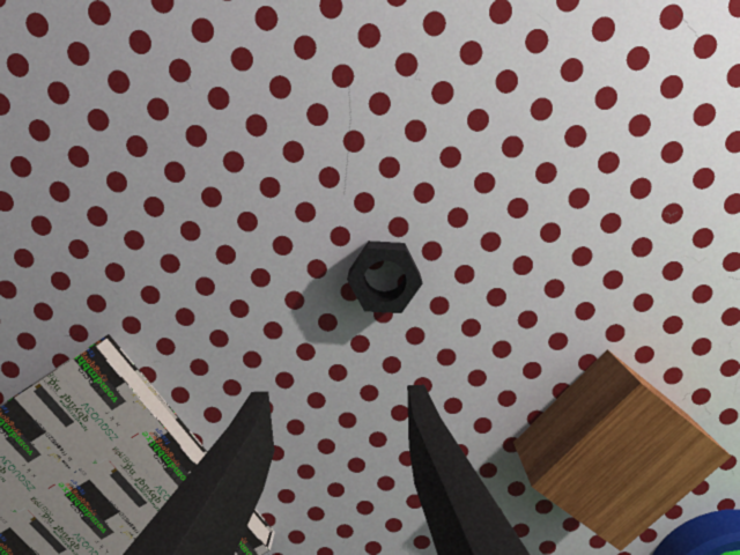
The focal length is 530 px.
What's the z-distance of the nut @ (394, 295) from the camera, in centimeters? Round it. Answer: 26
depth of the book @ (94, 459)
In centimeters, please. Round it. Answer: 29
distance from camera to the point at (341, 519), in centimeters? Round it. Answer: 32
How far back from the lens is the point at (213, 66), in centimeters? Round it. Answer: 25
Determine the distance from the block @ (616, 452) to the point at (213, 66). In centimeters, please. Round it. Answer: 27
